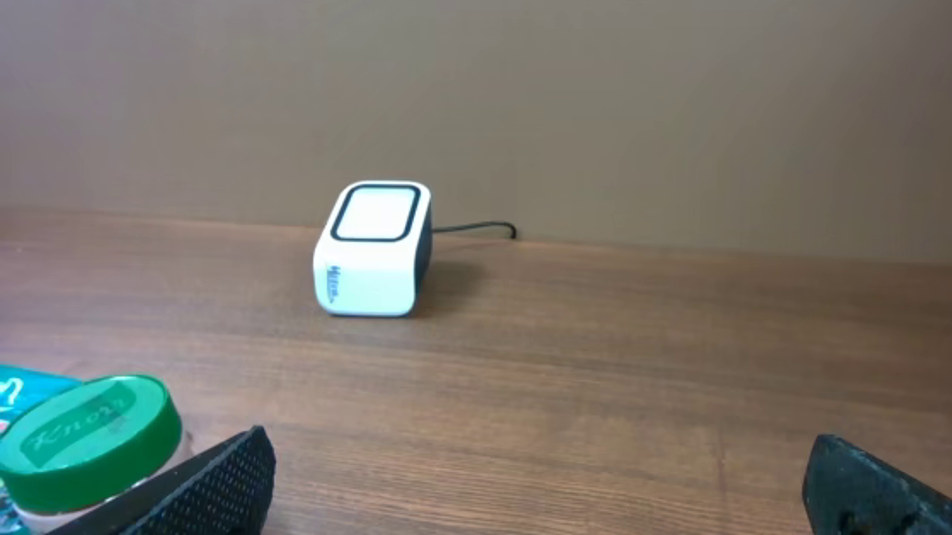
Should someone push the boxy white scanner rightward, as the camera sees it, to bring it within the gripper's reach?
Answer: yes
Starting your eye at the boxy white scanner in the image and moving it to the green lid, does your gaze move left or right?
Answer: left
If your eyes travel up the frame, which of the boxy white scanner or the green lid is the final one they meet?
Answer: the boxy white scanner
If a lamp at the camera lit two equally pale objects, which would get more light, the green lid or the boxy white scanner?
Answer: the green lid
